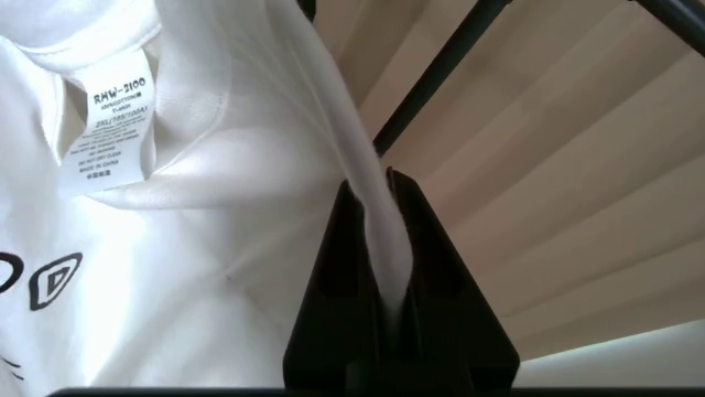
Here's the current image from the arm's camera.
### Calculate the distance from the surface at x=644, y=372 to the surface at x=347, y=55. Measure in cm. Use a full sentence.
Taking depth into account, the surface at x=644, y=372 and the surface at x=347, y=55 are 92.7 cm apart.

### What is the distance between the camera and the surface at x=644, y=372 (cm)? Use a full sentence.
The camera depth at the surface at x=644, y=372 is 76.4 cm.

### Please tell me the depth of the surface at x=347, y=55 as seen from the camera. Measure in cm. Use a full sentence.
The surface at x=347, y=55 is at a depth of 71.6 cm.

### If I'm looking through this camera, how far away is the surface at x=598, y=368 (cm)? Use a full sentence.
The distance from the camera to the surface at x=598, y=368 is 85.7 cm.

